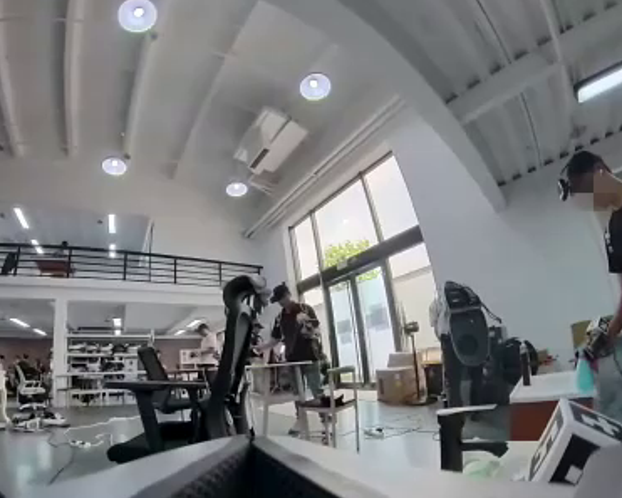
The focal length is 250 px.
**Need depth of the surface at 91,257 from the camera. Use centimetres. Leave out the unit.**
445.9

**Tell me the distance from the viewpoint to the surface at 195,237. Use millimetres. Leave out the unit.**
6493

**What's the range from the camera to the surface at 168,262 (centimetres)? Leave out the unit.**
574.0

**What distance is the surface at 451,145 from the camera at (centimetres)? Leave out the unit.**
228.1

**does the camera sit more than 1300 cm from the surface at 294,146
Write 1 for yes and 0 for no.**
0

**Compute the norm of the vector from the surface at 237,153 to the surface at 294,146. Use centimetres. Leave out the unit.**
128.5

